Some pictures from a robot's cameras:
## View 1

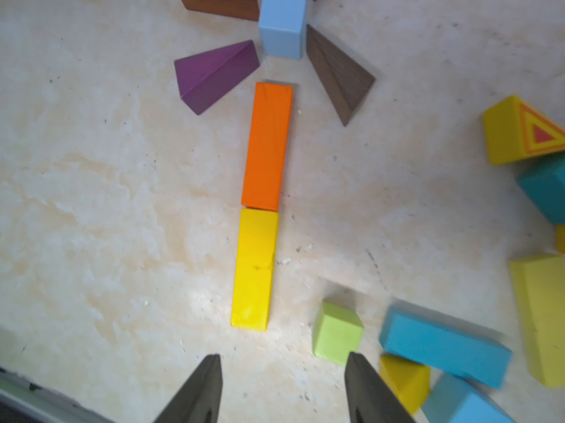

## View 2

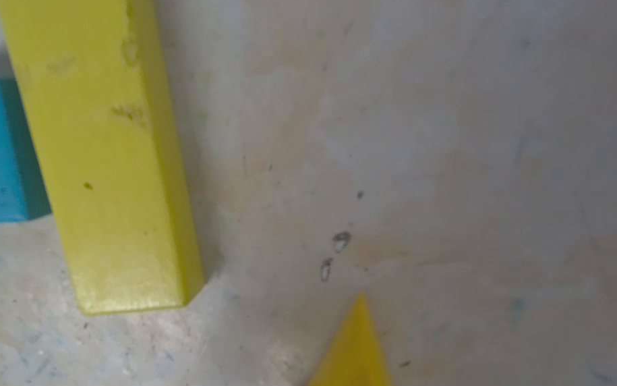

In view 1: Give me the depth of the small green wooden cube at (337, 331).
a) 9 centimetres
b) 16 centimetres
b
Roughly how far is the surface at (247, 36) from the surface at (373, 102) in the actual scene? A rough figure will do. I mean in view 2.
3 centimetres
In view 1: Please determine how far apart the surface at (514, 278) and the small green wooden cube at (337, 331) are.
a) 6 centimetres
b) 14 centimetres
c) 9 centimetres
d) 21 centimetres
b
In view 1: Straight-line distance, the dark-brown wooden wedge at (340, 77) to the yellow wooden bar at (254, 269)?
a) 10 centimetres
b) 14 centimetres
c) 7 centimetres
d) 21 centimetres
b
